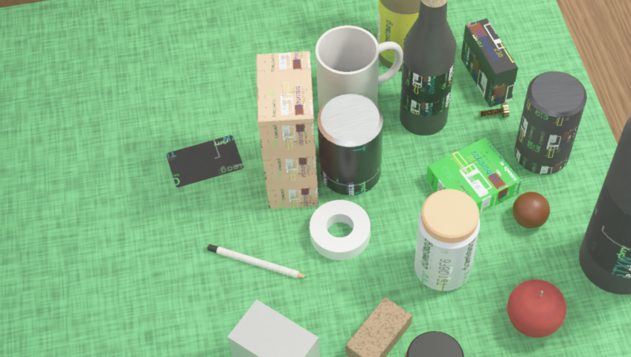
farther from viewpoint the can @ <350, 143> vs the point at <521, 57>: the point at <521, 57>
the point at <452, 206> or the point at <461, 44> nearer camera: the point at <452, 206>
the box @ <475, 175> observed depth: 120 centimeters
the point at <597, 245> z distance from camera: 110 centimeters
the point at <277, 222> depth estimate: 121 centimeters
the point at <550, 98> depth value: 114 centimeters
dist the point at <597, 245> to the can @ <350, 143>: 29 centimeters
